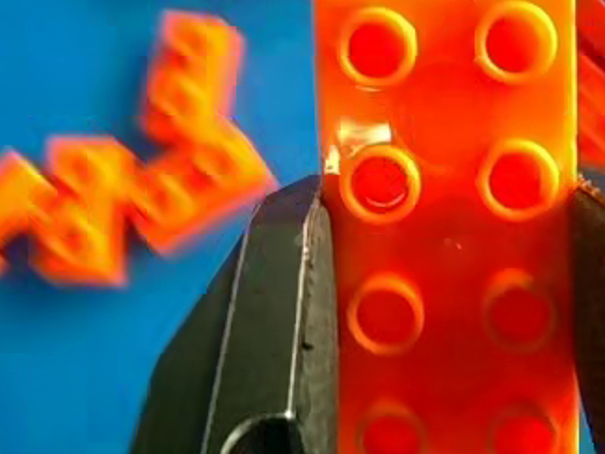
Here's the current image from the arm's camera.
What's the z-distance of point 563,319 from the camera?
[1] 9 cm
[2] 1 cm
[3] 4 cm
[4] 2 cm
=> 1
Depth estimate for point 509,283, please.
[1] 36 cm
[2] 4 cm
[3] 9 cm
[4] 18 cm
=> 3
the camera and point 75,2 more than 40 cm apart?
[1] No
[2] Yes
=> 1
